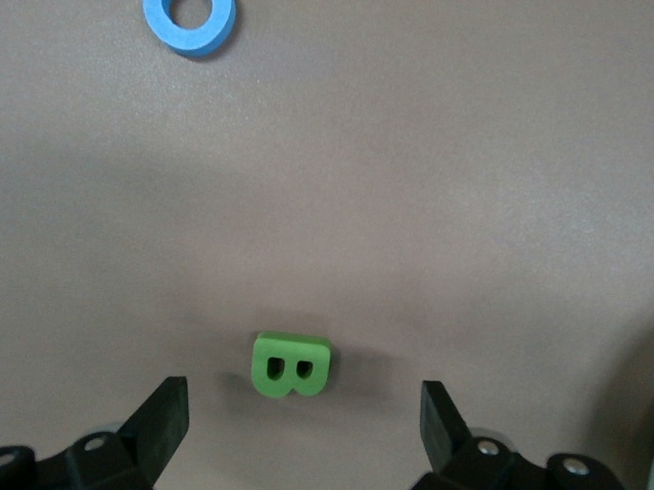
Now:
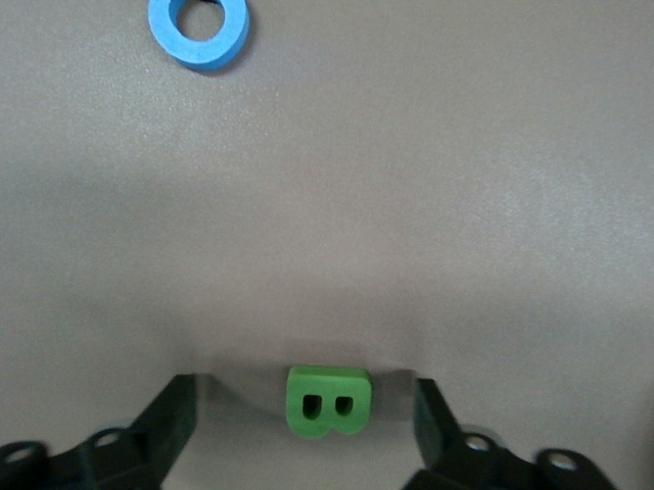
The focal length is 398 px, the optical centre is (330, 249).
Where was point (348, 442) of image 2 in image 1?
[309, 404]
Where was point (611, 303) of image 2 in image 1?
[557, 292]
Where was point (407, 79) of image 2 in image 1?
[378, 73]
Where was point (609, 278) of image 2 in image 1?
[556, 268]
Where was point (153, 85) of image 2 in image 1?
[146, 67]
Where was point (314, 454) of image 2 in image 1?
[276, 413]
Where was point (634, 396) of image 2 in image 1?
[572, 378]
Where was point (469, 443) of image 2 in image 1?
on the gripper
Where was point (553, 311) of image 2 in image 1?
[502, 296]
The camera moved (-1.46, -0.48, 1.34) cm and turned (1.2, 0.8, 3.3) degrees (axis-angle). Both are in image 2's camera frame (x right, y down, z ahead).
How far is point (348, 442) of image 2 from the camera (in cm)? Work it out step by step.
Match in image 1: (309, 404)
Lens distortion: small
Without the rotation = (309, 404) rotated by (-1.2, -0.8, -3.3) degrees = (313, 415)
Disparity in x = 313 - 348 = -35 px
Pixels from centre = 313 - 330 = -17 px
Depth = (focal length * move right - pixels from centre * move ahead) / disparity = (398 * (-1.46) - (-17) * 1.34) / (-35) = (-581.08 - (-22.78)) / (-35) = -558.3 / (-35) = 16.0 cm
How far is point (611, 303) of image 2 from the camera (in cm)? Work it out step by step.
Match in image 1: (557, 292)
Lens distortion: small
Without the rotation = (557, 292) rotated by (-1.2, -0.8, -3.3) degrees = (552, 287)
Disparity in x = 552 - 611 = -59 px
Pixels from centre = 552 - 330 = 222 px
Depth = (focal length * move right - pixels from centre * move ahead) / disparity = (398 * (-1.46) - 222 * 1.34) / (-59) = (-581.08 - 297.48) / (-59) = -878.56 / (-59) = 14.9 cm
